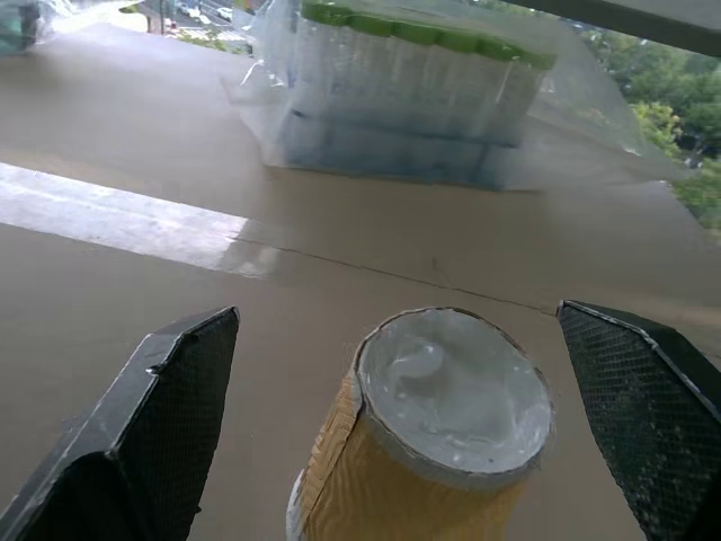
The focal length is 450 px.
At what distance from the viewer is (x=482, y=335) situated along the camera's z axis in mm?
117

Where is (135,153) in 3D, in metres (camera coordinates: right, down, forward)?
(-0.163, -0.087, 0.331)

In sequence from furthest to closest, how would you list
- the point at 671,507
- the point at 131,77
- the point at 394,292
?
the point at 131,77, the point at 394,292, the point at 671,507

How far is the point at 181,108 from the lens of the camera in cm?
41.1

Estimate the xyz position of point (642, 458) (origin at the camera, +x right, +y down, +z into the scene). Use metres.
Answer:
(0.047, 0.030, 0.071)

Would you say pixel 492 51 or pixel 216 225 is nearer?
pixel 216 225

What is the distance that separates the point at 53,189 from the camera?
27.5cm

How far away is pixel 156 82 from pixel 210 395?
46.3cm

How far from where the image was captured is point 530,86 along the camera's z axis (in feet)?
1.253

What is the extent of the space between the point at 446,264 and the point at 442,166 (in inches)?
5.89

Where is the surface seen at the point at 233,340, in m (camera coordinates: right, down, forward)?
(-0.026, 0.015, 0.096)

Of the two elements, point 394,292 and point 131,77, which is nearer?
point 394,292

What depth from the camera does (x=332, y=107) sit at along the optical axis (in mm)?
353

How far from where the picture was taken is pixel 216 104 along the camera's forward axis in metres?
0.430

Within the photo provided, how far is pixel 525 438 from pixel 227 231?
0.718ft

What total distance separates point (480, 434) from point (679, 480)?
0.039m

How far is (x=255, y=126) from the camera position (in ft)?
1.318

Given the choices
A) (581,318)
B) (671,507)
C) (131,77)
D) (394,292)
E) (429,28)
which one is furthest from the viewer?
(131,77)

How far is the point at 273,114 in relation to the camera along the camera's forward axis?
0.350 meters

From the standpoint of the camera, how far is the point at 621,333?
79mm

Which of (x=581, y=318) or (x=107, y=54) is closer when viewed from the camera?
(x=581, y=318)

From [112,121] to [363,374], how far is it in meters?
0.369

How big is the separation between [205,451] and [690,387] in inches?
3.03
